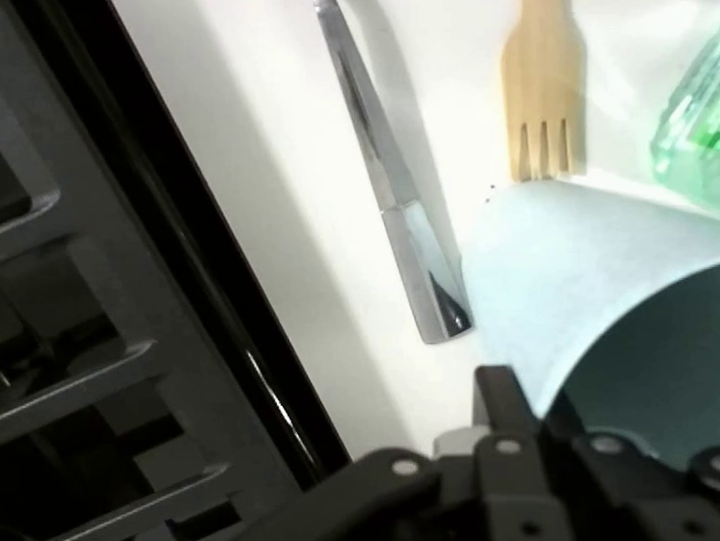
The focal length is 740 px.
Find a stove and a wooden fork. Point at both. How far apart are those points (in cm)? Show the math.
Stove: at (178, 204), depth ≈ 24.6 cm
Wooden fork: at (546, 83), depth ≈ 24.4 cm
Offset across the image ≈ 12.8 cm
Depth offset = 24.6 − 24.4 = 0.2 cm
Straight-line distance = √(offset across the image² + depth offset²) = √(12.8² + 0.2²) = 12.8 cm
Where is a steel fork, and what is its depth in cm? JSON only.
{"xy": [370, 134], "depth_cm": 24.0}
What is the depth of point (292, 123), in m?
0.240
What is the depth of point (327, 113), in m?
0.240
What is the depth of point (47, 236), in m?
0.211
